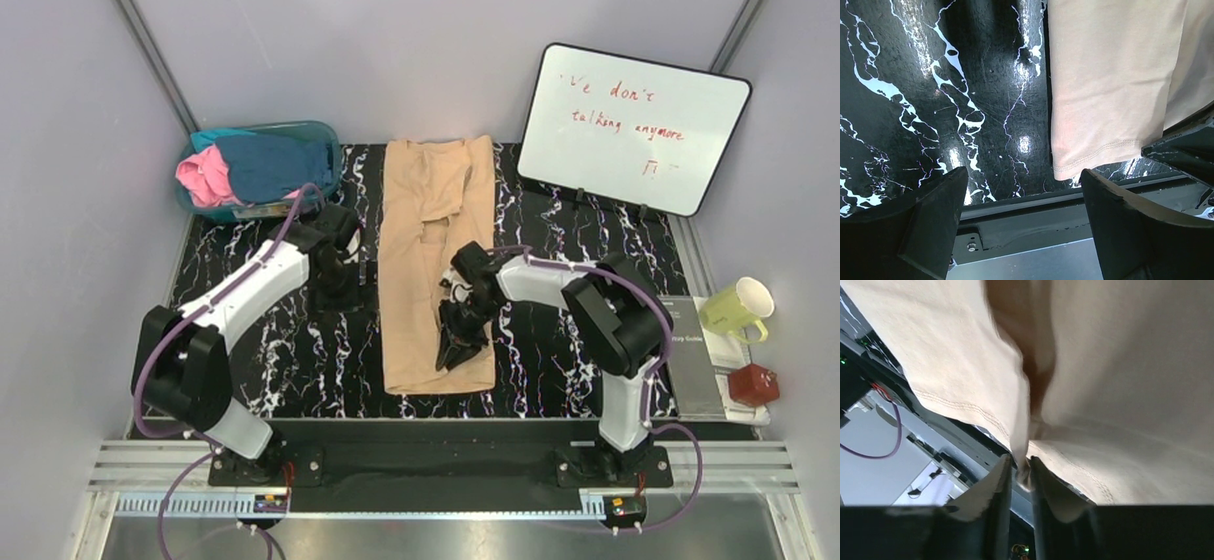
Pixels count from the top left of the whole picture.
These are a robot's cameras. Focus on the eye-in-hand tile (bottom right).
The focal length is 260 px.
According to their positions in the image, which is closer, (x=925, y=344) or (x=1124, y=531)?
(x=1124, y=531)

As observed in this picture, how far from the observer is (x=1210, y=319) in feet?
0.174

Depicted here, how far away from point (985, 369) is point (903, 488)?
2.153 meters

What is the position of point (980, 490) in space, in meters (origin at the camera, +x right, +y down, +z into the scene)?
(-0.017, 0.025, 0.090)

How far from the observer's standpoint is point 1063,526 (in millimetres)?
44

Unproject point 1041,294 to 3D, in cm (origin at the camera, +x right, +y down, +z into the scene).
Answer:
(0.4, -3.6, 7.4)

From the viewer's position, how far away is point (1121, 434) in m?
0.095

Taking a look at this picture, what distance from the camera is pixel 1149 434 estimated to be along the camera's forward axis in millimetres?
88

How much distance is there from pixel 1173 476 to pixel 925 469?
2.283 metres

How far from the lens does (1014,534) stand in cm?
102.1

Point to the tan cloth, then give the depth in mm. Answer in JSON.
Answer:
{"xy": [1023, 463], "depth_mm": 129}

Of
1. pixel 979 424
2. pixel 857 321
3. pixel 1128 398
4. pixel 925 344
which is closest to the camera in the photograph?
pixel 1128 398

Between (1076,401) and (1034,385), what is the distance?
2.0 centimetres

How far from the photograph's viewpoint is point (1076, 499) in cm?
8.1

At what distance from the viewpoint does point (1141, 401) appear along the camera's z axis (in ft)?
0.263

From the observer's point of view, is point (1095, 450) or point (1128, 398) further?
point (1095, 450)

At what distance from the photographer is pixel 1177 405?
74 mm
